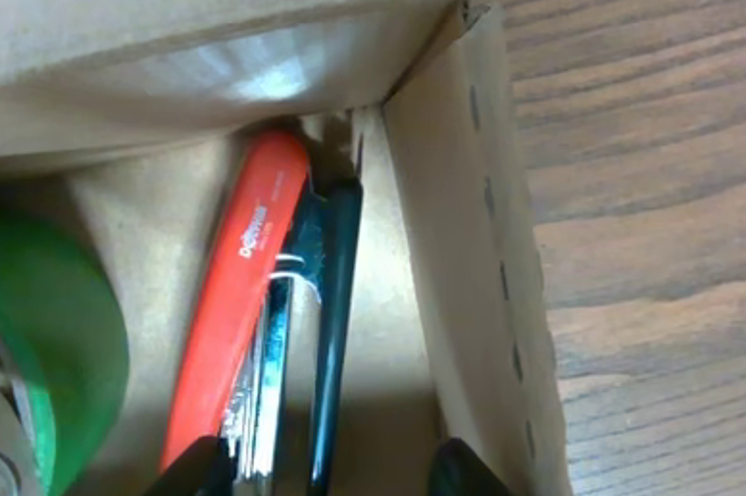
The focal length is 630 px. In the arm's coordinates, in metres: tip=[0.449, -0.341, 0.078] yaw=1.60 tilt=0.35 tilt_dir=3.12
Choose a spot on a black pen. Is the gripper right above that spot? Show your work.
Black pen: at (331, 345)
Going straight down, the gripper lands at: (317, 350)
Offset right in the image ~ 0.004 m
Offset up in the image ~ 0.001 m
Image right, in the arm's axes = (cos(yaw), sin(yaw)) = (cos(1.60), sin(1.60)) = (-0.029, 1.000)
Image up, in the arm's axes = (-sin(yaw), cos(yaw)) = (-1.000, -0.029)
Move = offset right * image right + offset up * image up = 0.004 * (-0.029, 1.000) + 0.001 * (-1.000, -0.029) = (-0.001, 0.004) m
Target = tip + move = (0.449, -0.341) + (-0.001, 0.004) = (0.448, -0.337) m
Distance to move = sqrt((-0.001)**2 + 0.004**2) = 0.004 m
Lined up (within 0.02 m)? 0.004 < 0.02, so yes
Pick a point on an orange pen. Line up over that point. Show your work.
Orange pen: at (235, 318)
Going straight down, the gripper lands at: (317, 350)
Offset right in the image ~ -0.020 m
Offset up in the image ~ 0.012 m
Image right, in the arm's axes = (cos(yaw), sin(yaw)) = (cos(1.60), sin(1.60)) = (-0.029, 1.000)
Image up, in the arm's axes = (-sin(yaw), cos(yaw)) = (-1.000, -0.029)
Move = offset right * image right + offset up * image up = -0.020 * (-0.029, 1.000) + 0.012 * (-1.000, -0.029) = (-0.011, -0.020) m
Target = tip + move = (0.449, -0.341) + (-0.011, -0.020) = (0.438, -0.361) m
Distance to move = sqrt((-0.011)**2 + (-0.020)**2) = 0.023 m
Lined up before the move (within 0.02 m)? 0.023 >= 0.02, so no
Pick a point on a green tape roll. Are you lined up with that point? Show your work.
Green tape roll: at (62, 318)
Going straight down, the gripper lands at: (317, 350)
Offset right in the image ~ -0.059 m
Offset up in the image ~ 0.012 m
Image right, in the arm's axes = (cos(yaw), sin(yaw)) = (cos(1.60), sin(1.60)) = (-0.029, 1.000)
Image up, in the arm's axes = (-sin(yaw), cos(yaw)) = (-1.000, -0.029)
Move = offset right * image right + offset up * image up = -0.059 * (-0.029, 1.000) + 0.012 * (-1.000, -0.029) = (-0.010, -0.059) m
Target = tip + move = (0.449, -0.341) + (-0.010, -0.059) = (0.439, -0.400) m
Distance to move = sqrt((-0.010)**2 + (-0.059)**2) = 0.060 m
Lined up (within 0.02 m)? 0.060 >= 0.02, so no
